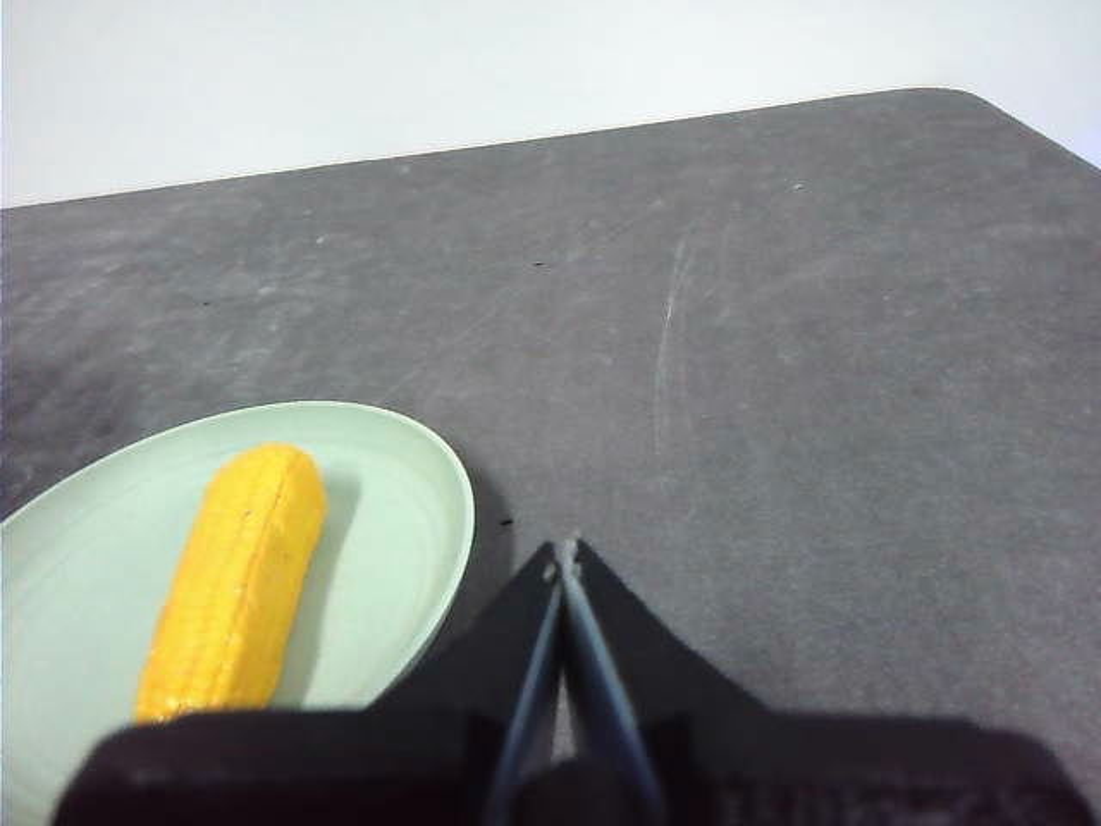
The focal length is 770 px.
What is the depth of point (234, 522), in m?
0.268
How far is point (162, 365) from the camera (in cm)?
45.7
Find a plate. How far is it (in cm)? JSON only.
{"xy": [93, 549], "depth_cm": 31.7}
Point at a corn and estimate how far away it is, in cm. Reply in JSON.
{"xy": [224, 628], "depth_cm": 23.2}
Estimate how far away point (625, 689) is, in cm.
8.3
